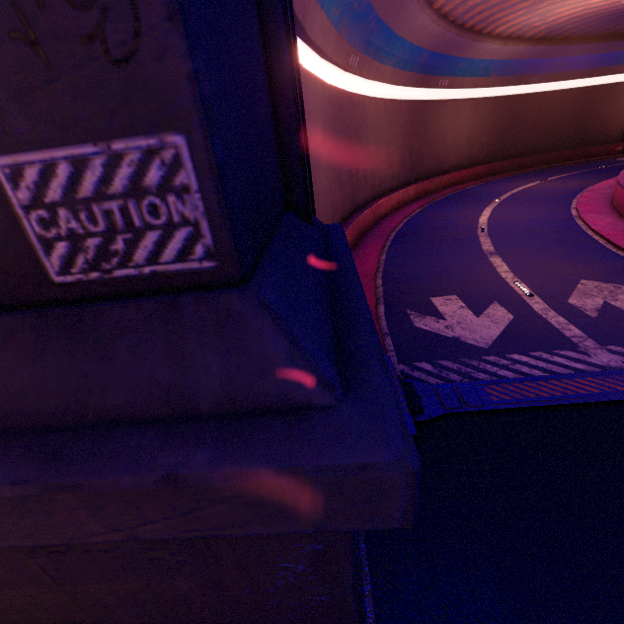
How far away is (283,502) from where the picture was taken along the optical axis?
53.5 inches

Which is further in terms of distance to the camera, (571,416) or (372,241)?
(372,241)

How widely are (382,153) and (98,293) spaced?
25.1 m

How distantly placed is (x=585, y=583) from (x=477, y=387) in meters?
3.57

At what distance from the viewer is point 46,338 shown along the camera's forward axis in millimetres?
1682

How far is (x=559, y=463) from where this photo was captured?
17.8ft

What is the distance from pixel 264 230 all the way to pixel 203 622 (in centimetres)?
317

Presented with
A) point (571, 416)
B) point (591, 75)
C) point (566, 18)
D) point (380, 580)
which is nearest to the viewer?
point (380, 580)

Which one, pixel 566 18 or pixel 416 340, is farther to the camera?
pixel 566 18

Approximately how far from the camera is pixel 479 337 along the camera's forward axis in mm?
8949

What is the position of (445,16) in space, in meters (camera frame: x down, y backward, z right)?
(-18.59, -19.89, 8.39)

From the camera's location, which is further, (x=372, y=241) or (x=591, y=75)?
(x=591, y=75)

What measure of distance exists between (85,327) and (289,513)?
140cm

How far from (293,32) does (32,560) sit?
6723 millimetres

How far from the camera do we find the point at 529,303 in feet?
33.6

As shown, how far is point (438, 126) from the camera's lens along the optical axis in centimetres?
2941

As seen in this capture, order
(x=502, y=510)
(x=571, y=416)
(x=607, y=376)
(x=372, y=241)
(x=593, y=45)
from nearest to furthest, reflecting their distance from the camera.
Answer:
1. (x=502, y=510)
2. (x=571, y=416)
3. (x=607, y=376)
4. (x=372, y=241)
5. (x=593, y=45)

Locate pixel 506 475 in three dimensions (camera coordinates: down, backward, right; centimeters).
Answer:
(276, -535, 327)

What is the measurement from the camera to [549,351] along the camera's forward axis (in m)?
8.07

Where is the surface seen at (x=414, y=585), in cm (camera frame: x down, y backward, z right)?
(362, -419, 135)

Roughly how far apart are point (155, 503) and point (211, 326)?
0.81m

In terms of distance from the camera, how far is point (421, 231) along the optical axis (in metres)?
19.3

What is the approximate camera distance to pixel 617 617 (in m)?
3.71
